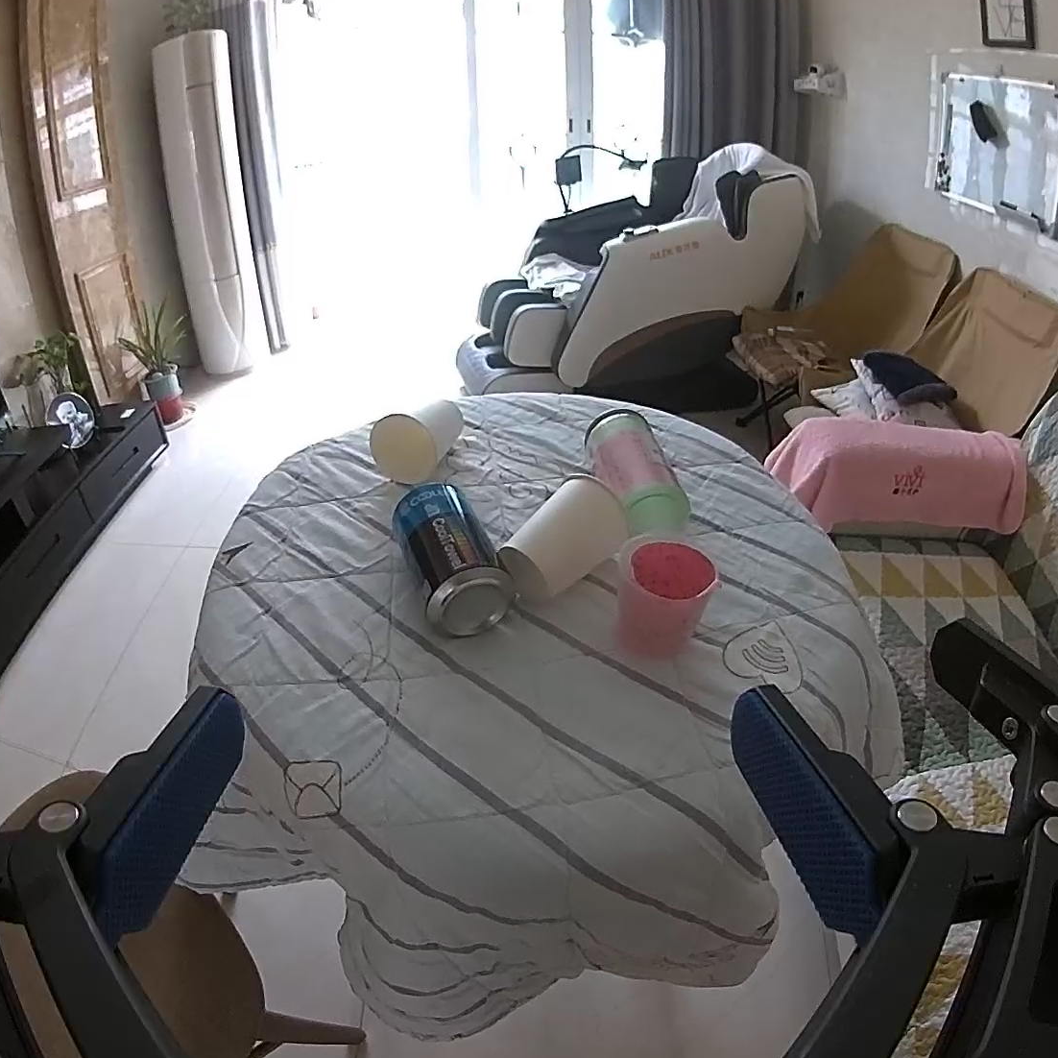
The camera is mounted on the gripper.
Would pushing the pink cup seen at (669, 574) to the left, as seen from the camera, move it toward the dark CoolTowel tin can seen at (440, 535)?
yes

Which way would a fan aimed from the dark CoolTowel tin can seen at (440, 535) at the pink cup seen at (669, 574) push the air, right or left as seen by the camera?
right

